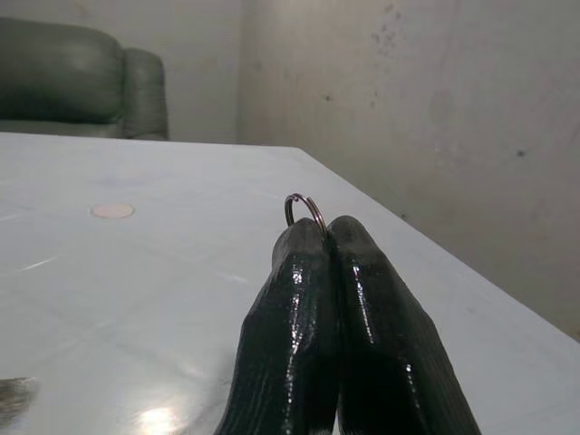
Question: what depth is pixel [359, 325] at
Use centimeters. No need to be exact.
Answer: 6 cm

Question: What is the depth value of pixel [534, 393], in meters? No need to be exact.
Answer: 0.26 m

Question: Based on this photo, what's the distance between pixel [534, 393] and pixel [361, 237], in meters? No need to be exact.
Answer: 0.26 m

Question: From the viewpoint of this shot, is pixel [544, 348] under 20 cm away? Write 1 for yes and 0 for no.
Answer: 0

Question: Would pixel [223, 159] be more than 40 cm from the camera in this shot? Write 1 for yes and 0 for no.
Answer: 1

